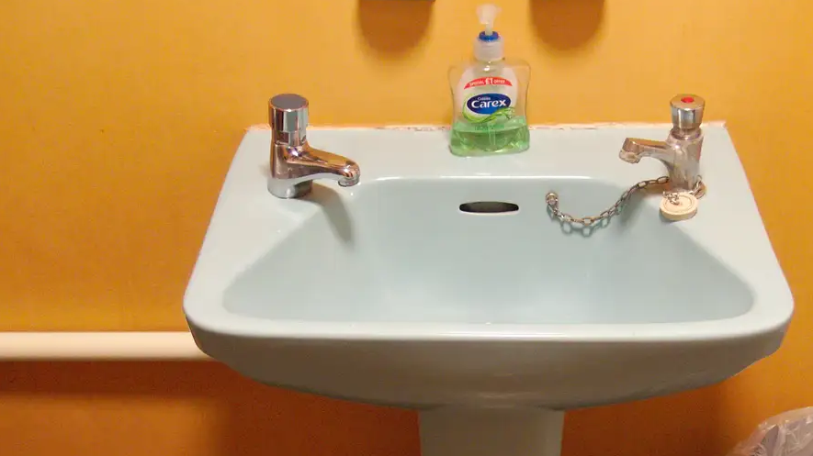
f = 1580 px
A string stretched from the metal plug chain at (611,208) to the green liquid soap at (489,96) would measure 17 cm.
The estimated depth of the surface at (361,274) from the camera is 165 cm.
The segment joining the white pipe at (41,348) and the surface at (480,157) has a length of 60 cm.
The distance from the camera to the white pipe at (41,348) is 187 cm.
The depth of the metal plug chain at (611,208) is 163 cm.
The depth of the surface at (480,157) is 167 cm.
